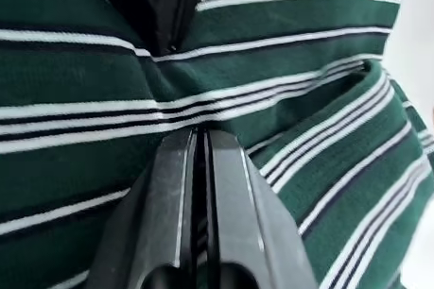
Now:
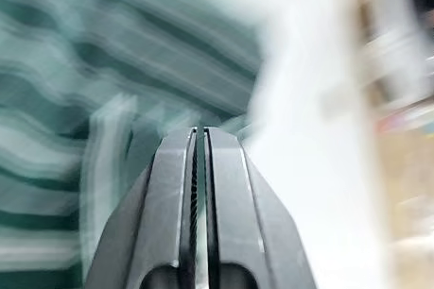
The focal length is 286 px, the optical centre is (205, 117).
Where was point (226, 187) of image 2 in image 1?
on the gripper
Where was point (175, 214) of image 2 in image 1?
on the gripper
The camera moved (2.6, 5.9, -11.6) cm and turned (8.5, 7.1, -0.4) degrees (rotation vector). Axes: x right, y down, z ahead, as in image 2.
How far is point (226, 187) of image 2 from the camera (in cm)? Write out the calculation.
In image 1: it moves with the camera, so can't triangulate
Depth by eye ≈ 6.7 cm
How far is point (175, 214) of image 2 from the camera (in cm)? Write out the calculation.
In image 1: it moves with the camera, so can't triangulate
Depth by eye ≈ 6.2 cm
